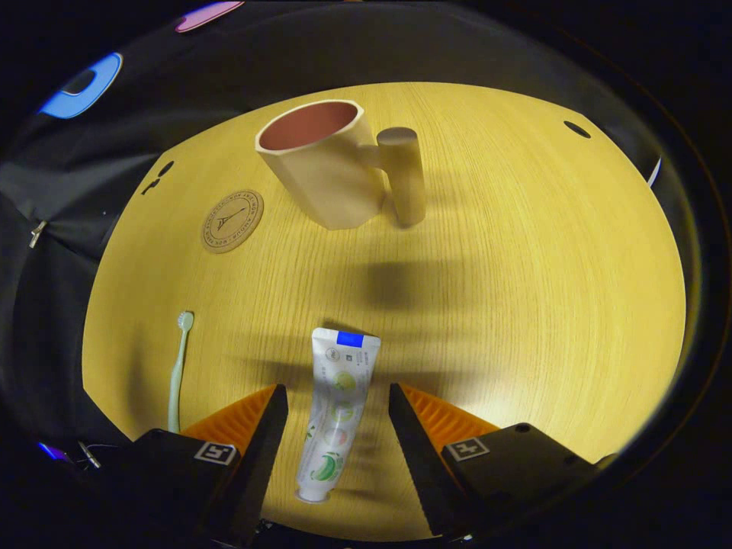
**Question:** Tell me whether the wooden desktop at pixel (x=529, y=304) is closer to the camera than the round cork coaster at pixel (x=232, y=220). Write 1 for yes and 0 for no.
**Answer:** 1

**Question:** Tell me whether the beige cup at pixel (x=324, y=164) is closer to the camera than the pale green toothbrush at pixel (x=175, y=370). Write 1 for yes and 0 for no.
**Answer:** 1

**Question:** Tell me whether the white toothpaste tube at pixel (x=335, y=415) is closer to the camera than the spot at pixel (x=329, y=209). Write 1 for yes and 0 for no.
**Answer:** 1

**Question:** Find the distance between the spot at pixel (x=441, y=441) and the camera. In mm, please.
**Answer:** 75 mm

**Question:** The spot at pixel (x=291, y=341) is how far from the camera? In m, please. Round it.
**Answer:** 0.18 m

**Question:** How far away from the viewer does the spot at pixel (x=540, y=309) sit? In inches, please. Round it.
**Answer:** 6 in

